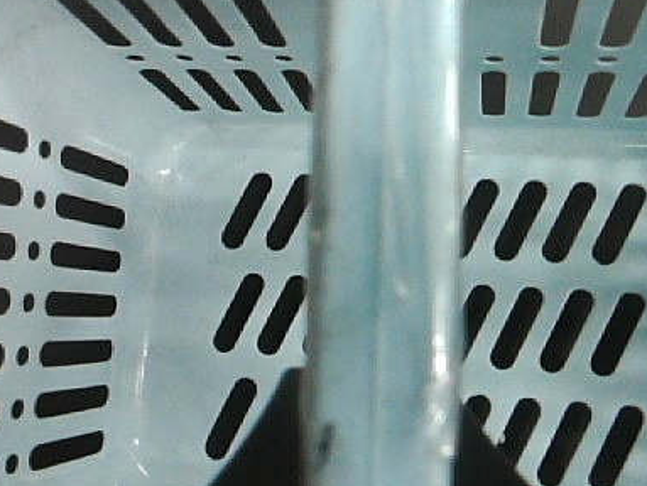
### Relative to the camera, is the spot at x=71, y=199 nearer than the spot at x=296, y=404?
A: No
B: Yes
A

### Is the separation between the spot at x=323, y=90 and the camera under 4 cm?
A: No
B: Yes
A

### Find the depth of the spot at x=575, y=122.
A: 141.6 cm
B: 29.4 cm
C: 64.6 cm
B

### What's the as-the-crow-flies distance from the spot at x=632, y=481 to the spot at x=323, y=90?
A: 44.7 cm
B: 25.0 cm
B

### Is the separation between the spot at x=46, y=210 and the camera under 10 cm?
A: Yes
B: No
B

### If I'm looking through this camera, how far away is the spot at x=29, y=164?
A: 60.6 cm
B: 27.7 cm
C: 12.7 cm
D: 132.5 cm
B

